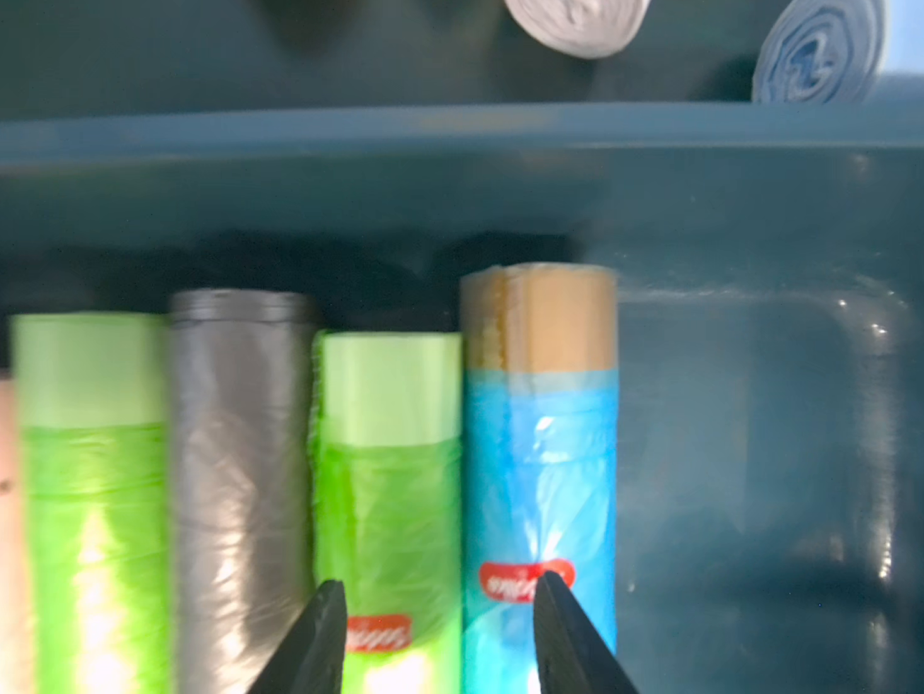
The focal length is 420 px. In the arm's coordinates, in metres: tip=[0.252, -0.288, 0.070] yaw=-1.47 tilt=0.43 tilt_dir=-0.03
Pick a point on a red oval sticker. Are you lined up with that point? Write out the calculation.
Red oval sticker: pixel (507, 582)
Going straight down, the gripper lands at: (432, 551)
Offset right in the image: about 0.019 m
Offset up in the image: about -0.007 m
Image right, in the arm's axes = (cos(yaw), sin(yaw)) = (cos(-1.47), sin(-1.47)) = (0.101, -0.995)
Image up, in the arm's axes = (-sin(yaw), cos(yaw)) = (0.995, 0.101)
Move = offset right * image right + offset up * image up = 0.019 * (0.101, -0.995) + (-0.007) * (0.995, 0.101) = (-0.005, -0.020) m
Goal = tip + move = (0.252, -0.288) + (-0.005, -0.020) = (0.247, -0.308) m
Distance to move = sqrt((-0.005)^2 + (-0.020)^2) = 0.021 m
Lined up (within 0.02 m)? 0.021 >= 0.02, so no
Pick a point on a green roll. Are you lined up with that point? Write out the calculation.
Green roll: pixel (87, 358)
Going straight down, the gripper lands at: (432, 551)
Offset right in the image: about -0.088 m
Offset up in the image: about 0.046 m
Image right, in the arm's axes = (cos(yaw), sin(yaw)) = (cos(-1.47), sin(-1.47)) = (0.101, -0.995)
Image up, in the arm's axes = (-sin(yaw), cos(yaw)) = (0.995, 0.101)
Move = offset right * image right + offset up * image up = -0.088 * (0.101, -0.995) + 0.046 * (0.995, 0.101) = (0.037, 0.092) m
Goal = tip + move = (0.252, -0.288) + (0.037, 0.092) = (0.289, -0.196) m
Distance to move = sqrt(0.037^2 + 0.092^2) = 0.099 m
Lined up (within 0.02 m)? 0.099 >= 0.02, so no
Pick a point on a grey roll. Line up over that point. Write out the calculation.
Grey roll: pixel (242, 335)
Going straight down, the gripper lands at: (432, 551)
Offset right in the image: about -0.047 m
Offset up in the image: about 0.052 m
Image right, in the arm's axes = (cos(yaw), sin(yaw)) = (cos(-1.47), sin(-1.47)) = (0.101, -0.995)
Image up, in the arm's axes = (-sin(yaw), cos(yaw)) = (0.995, 0.101)
Move = offset right * image right + offset up * image up = -0.047 * (0.101, -0.995) + 0.052 * (0.995, 0.101) = (0.047, 0.052) m
Goal = tip + move = (0.252, -0.288) + (0.047, 0.052) = (0.299, -0.236) m
Distance to move = sqrt(0.047^2 + 0.052^2) = 0.070 m
Lined up before moving (within 0.02 m)? 0.070 >= 0.02, so no
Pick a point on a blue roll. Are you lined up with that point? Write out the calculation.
Blue roll: pixel (541, 421)
Going straight down, the gripper lands at: (432, 551)
Offset right in the image: about 0.027 m
Offset up in the image: about 0.031 m
Image right, in the arm's axes = (cos(yaw), sin(yaw)) = (cos(-1.47), sin(-1.47)) = (0.101, -0.995)
Image up, in the arm's axes = (-sin(yaw), cos(yaw)) = (0.995, 0.101)
Move = offset right * image right + offset up * image up = 0.027 * (0.101, -0.995) + 0.031 * (0.995, 0.101) = (0.034, -0.024) m
Goal = tip + move = (0.252, -0.288) + (0.034, -0.024) = (0.286, -0.312) m
Distance to move = sqrt(0.034^2 + (-0.024)^2) = 0.042 m
Lined up (within 0.02 m)? 0.042 >= 0.02, so no
